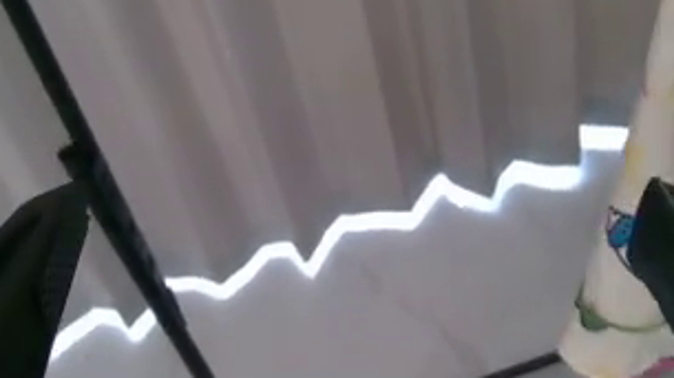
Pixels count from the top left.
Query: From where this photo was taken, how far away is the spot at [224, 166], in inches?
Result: Roughly 58.7 inches.
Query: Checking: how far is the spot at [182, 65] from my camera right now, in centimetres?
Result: Its depth is about 131.8 centimetres.
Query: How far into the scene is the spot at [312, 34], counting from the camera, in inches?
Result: Looks like 53.8 inches.
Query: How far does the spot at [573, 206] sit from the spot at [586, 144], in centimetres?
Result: Close to 19.7 centimetres.
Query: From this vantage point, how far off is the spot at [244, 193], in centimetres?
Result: That's 155.1 centimetres.
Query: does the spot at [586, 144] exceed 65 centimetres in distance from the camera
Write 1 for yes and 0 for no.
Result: 1
